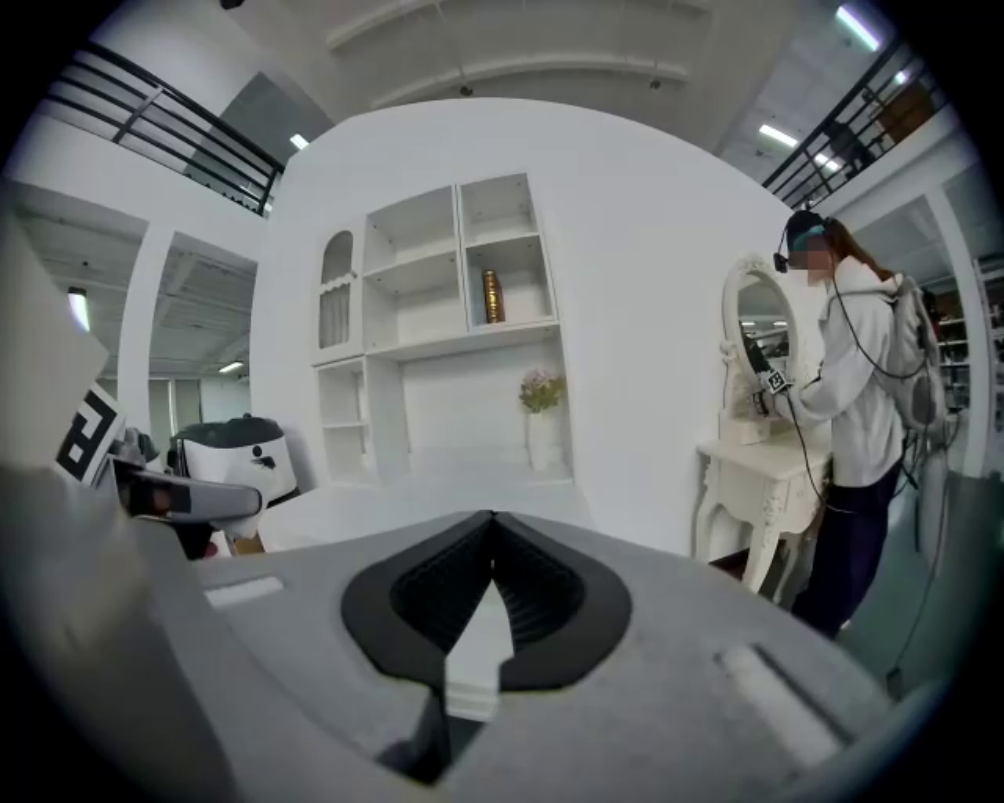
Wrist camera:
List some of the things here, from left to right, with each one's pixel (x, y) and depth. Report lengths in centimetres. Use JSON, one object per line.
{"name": "white shelf cabinet", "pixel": [454, 295], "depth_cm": 98.2}
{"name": "gold ribbed vase", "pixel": [491, 286], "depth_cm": 80.1}
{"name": "white flower vase", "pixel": [543, 428], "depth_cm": 84.0}

